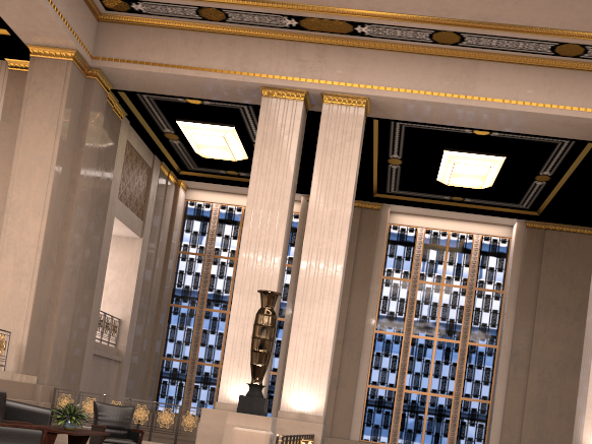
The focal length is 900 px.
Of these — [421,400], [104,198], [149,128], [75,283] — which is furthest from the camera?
[421,400]

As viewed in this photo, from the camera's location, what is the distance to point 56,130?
580 inches

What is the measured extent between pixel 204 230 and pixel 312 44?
326 inches

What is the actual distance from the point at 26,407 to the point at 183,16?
6863 mm

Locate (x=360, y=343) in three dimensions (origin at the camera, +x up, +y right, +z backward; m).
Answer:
(-2.86, 1.52, -20.91)

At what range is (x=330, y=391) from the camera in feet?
67.8

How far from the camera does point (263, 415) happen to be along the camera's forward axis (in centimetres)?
1265

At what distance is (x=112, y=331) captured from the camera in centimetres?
1908

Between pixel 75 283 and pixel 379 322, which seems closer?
pixel 75 283

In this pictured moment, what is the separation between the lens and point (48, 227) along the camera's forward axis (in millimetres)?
14493

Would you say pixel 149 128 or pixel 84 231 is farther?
pixel 149 128

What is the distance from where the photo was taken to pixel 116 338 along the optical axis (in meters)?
19.4

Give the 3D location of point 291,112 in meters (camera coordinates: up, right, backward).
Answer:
(1.78, -0.07, -15.20)

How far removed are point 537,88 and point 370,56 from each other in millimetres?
2727

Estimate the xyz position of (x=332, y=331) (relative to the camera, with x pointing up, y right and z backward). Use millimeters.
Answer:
(-1759, 580, -14303)

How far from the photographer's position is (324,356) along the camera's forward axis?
14.2 metres

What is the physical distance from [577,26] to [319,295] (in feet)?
18.3

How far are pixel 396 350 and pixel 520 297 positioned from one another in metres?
3.17

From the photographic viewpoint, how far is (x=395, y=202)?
844 inches

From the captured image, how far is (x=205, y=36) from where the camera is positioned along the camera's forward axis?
15448mm

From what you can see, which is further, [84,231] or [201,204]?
[201,204]

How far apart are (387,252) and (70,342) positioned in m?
8.88

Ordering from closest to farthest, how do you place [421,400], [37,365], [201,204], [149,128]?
[37,365], [149,128], [421,400], [201,204]
